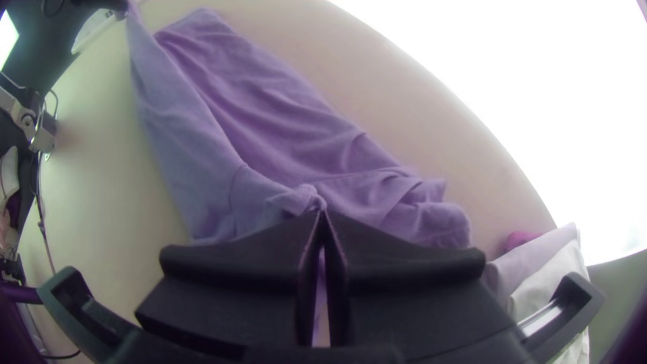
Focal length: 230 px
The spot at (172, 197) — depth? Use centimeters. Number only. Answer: 22.4
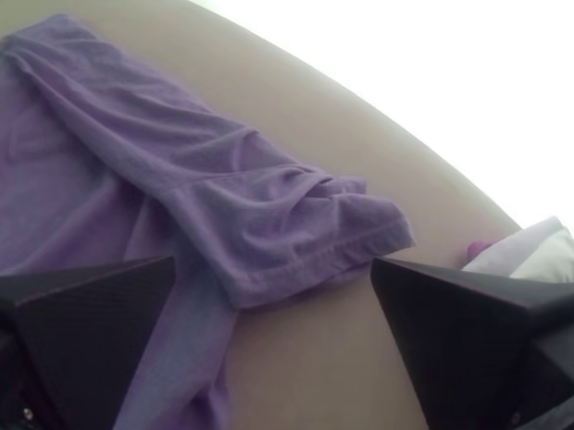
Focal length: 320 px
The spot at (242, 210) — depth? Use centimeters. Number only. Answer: 21.1
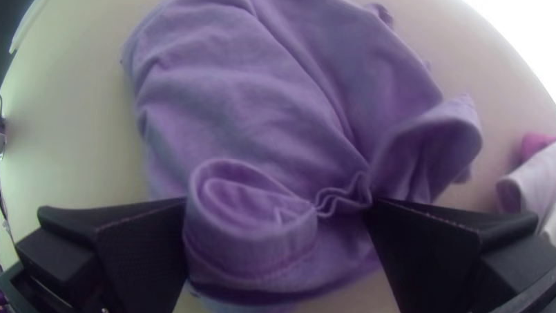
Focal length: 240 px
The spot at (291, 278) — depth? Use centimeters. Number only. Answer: 8.8
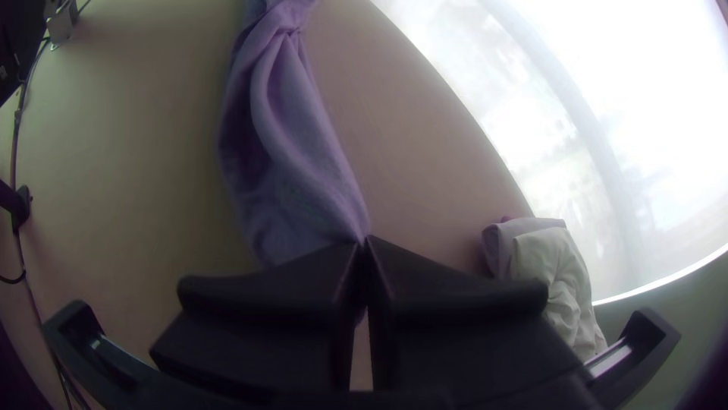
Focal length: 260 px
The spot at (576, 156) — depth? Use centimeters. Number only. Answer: 49.9
